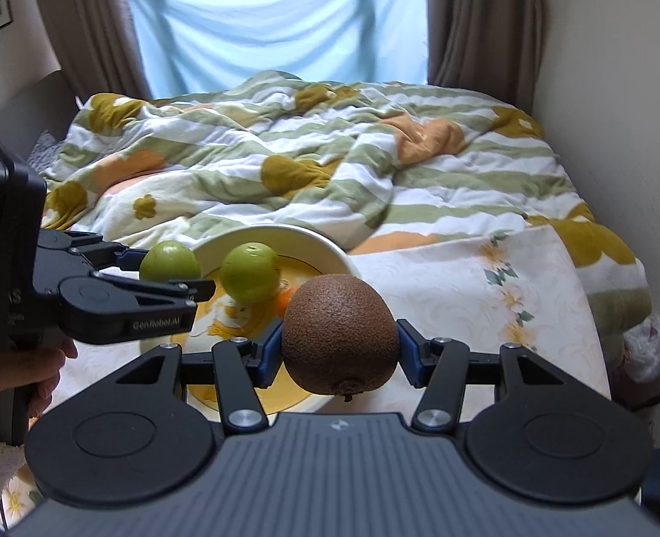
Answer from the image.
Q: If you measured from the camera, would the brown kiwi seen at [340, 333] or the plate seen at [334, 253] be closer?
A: The brown kiwi
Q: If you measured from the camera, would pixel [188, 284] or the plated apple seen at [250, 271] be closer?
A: Pixel [188, 284]
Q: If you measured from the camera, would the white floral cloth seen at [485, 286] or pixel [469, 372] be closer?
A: Pixel [469, 372]
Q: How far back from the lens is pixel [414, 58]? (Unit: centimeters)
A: 113.4 cm
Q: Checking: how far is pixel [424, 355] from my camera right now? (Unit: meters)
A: 0.097 m
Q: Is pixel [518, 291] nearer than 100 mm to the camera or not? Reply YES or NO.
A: NO
